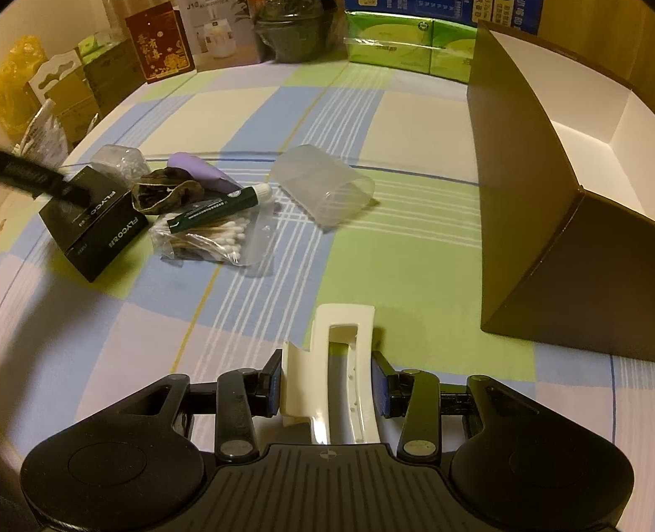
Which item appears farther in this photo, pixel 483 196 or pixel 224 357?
pixel 483 196

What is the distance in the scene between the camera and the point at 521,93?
0.137 m

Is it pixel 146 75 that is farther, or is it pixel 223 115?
pixel 146 75

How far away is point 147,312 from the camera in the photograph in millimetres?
201

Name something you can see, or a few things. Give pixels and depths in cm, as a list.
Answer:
- black Flyco box (95, 221): 20.3 cm
- cream-white hair clip (343, 361): 14.7 cm

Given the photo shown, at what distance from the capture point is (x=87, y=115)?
82.4cm

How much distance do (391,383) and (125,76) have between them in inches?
57.95

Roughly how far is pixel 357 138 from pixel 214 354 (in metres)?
0.244

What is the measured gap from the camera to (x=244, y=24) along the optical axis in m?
0.399

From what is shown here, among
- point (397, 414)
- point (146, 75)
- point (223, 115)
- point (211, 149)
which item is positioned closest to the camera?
point (397, 414)

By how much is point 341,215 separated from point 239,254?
0.082m

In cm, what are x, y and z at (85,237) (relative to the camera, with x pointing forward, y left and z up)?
(19.7, 19.6, 2.6)

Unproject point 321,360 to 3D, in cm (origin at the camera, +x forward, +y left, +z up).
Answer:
(13.1, 0.2, -4.1)

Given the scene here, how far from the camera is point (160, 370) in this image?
17.4 cm

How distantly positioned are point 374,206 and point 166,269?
0.172 meters

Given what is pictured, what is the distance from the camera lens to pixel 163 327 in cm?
19.3

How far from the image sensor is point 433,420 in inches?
2.64

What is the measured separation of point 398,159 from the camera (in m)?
0.278
